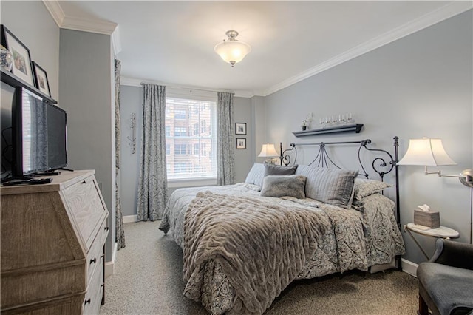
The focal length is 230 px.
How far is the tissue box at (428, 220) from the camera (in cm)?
207.8
